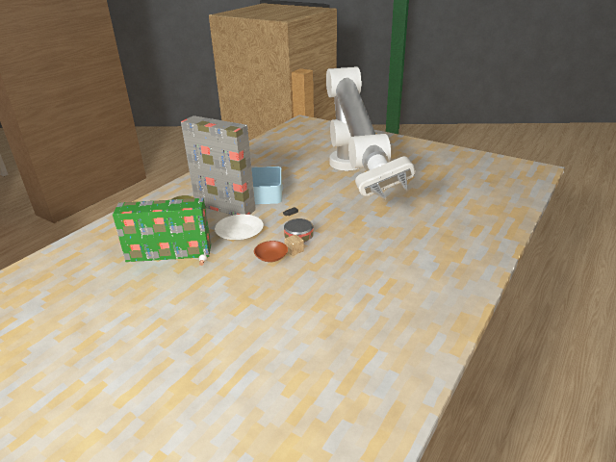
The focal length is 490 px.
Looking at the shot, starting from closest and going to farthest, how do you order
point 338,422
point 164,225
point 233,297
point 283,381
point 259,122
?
point 338,422 → point 283,381 → point 233,297 → point 164,225 → point 259,122

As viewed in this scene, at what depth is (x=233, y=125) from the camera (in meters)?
1.40

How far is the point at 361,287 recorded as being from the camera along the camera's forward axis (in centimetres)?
121.7

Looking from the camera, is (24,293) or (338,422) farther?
(24,293)

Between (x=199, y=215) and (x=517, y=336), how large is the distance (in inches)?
54.37

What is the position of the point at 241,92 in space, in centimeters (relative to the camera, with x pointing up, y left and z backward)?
(79.6, 38.6, -282.8)

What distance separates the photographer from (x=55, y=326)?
1.13 meters

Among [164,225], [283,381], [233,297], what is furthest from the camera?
[164,225]

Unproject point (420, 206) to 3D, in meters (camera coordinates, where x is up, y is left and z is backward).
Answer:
(0.078, -0.354, -1.549)

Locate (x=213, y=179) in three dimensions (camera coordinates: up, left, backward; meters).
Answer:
(0.157, 0.289, -1.497)

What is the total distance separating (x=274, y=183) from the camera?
170.6 cm

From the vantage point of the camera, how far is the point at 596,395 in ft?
5.58

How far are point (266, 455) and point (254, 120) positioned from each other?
2.29 metres

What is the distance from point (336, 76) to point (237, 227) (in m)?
0.64

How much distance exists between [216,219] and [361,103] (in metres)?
0.60

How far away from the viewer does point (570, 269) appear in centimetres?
230.7

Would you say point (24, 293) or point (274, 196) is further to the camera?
point (274, 196)

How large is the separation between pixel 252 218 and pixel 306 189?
267 mm

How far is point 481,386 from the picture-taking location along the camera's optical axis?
68.74 inches

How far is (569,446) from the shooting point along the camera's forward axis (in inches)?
60.71

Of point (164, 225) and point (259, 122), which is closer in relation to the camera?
point (164, 225)

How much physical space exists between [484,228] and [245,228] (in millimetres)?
700

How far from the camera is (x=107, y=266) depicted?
1.32 metres
